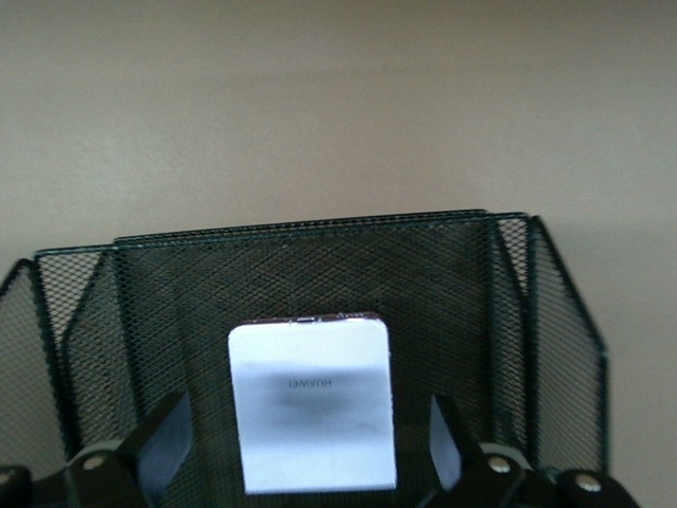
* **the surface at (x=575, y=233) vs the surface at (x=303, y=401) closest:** The surface at (x=303, y=401)
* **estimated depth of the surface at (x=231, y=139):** 10.1 inches
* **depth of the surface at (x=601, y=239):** 10.3 inches
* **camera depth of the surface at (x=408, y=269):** 10.4 inches
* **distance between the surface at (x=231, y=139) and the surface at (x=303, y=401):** 6.5 inches
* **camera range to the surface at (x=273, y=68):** 9.9 inches
